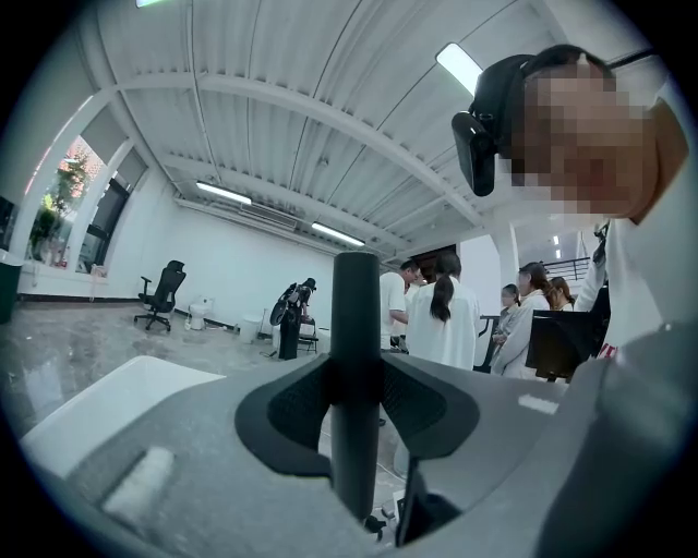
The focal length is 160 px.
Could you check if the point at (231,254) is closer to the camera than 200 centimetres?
No.
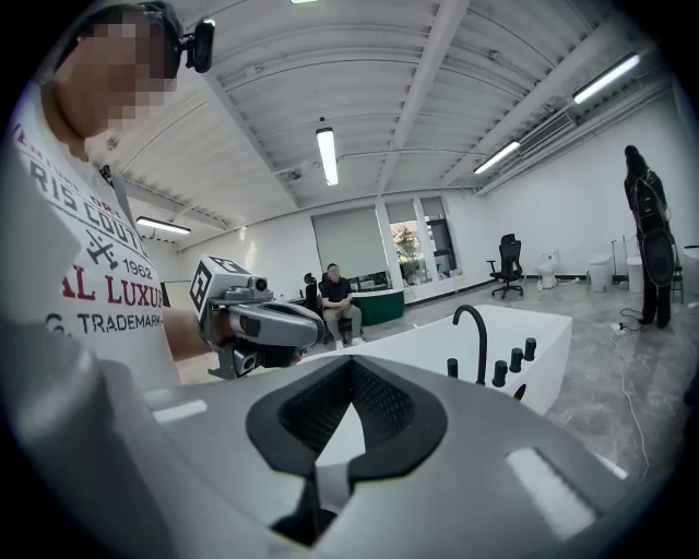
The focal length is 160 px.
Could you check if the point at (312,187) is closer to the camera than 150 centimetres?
No.
